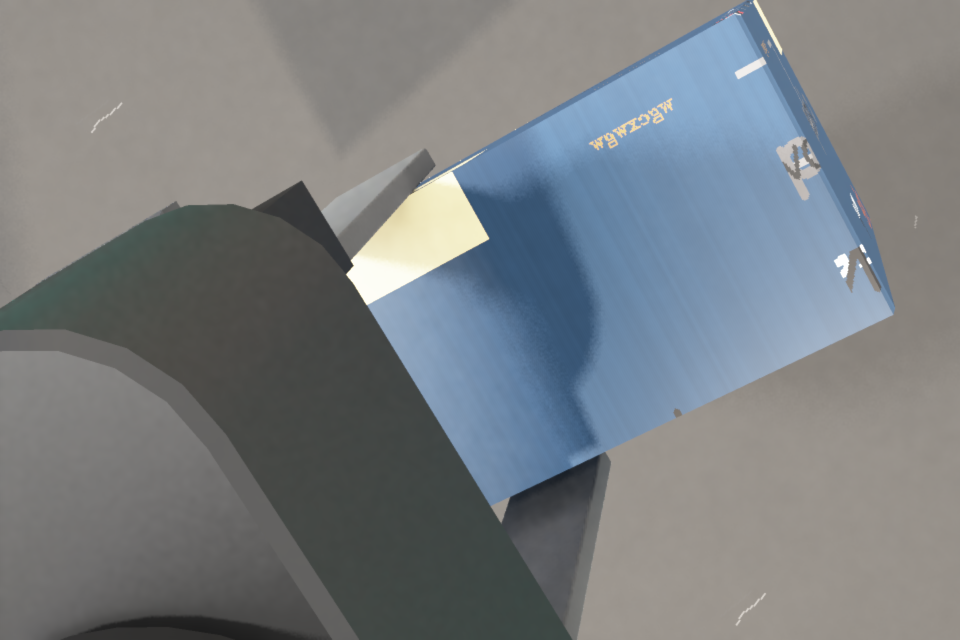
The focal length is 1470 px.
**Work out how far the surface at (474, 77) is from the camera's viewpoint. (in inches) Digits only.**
21.1

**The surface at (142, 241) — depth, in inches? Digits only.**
6.4

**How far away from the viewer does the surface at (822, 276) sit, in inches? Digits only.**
10.2

